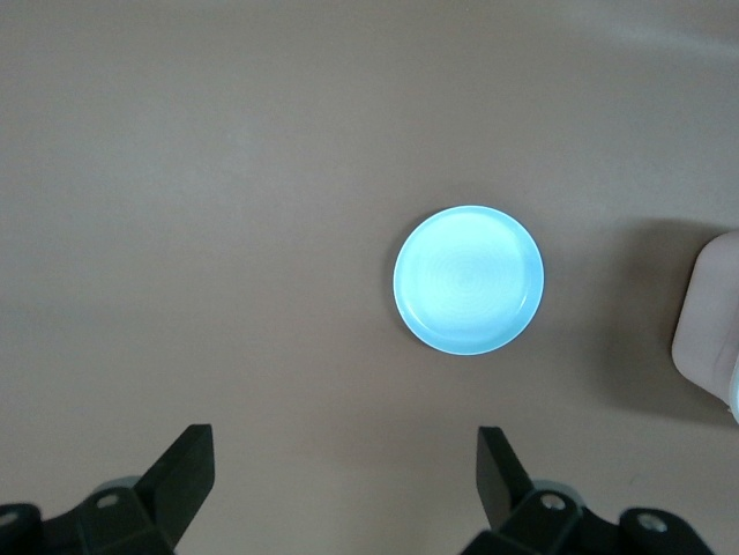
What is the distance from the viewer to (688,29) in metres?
0.526

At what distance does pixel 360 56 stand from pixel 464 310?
0.332 m

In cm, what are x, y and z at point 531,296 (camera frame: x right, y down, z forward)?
(19.7, 1.7, 55.5)

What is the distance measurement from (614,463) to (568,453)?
6.6 centimetres

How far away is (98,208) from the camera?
1.800 ft

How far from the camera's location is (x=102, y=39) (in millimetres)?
521

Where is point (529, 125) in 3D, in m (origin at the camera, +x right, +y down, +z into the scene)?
(0.189, -0.190, 0.540)

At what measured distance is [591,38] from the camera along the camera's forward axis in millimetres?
526

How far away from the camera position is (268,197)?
549mm

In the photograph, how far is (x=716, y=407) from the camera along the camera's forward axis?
1.948 ft

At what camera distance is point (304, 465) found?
60.1 centimetres

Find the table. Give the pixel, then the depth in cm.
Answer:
(344, 444), 59.7 cm

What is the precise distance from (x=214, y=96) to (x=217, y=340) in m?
0.300

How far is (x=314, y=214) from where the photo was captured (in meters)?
0.553

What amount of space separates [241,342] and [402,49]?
410 mm

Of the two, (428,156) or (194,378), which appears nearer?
(428,156)

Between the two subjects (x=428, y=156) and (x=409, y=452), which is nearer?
(x=428, y=156)

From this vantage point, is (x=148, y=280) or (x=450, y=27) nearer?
(x=450, y=27)
